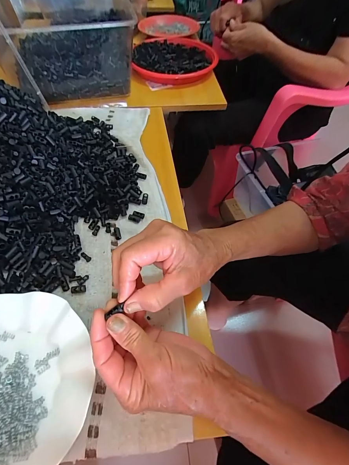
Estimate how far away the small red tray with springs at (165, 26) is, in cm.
82.8
